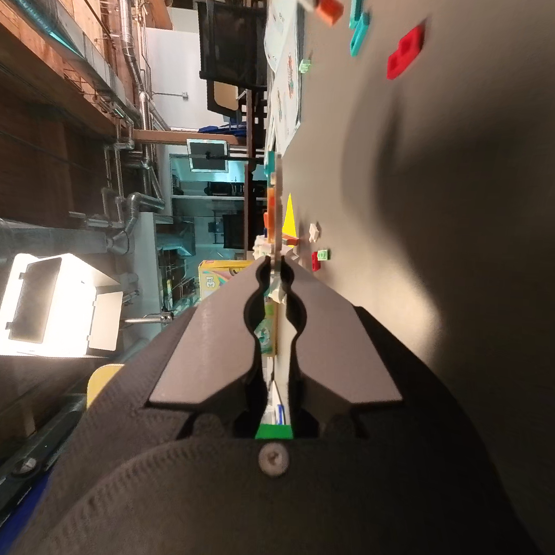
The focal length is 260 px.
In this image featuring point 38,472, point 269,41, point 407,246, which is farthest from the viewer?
point 38,472

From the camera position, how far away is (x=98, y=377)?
1.645ft

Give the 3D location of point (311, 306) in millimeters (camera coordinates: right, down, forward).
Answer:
(13, 11, 97)

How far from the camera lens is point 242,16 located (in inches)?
70.10

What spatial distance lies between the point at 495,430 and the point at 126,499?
0.086 metres

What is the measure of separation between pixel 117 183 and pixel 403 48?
220.17 inches

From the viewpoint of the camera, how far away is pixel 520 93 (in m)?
0.062

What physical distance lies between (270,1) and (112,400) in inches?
18.27

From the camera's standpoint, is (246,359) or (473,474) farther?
(246,359)

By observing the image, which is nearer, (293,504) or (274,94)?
(293,504)

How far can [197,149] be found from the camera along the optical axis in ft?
6.743

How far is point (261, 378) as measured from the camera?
0.078m

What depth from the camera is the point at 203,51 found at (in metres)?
1.742

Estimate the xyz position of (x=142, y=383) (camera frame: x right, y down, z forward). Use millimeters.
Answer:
(-36, 28, 67)

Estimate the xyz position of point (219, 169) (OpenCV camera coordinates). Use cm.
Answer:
(-48.3, -88.8, 216.3)

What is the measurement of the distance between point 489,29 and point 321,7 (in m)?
0.088

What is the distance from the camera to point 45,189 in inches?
141.02

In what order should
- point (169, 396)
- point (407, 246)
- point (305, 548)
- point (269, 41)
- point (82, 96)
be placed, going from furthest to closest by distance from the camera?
point (82, 96), point (269, 41), point (407, 246), point (169, 396), point (305, 548)

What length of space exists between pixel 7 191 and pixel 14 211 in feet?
0.768

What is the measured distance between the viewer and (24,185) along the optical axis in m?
3.294

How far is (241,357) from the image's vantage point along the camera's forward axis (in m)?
0.075

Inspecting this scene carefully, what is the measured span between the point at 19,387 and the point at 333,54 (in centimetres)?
410.1

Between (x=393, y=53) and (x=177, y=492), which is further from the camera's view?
(x=393, y=53)
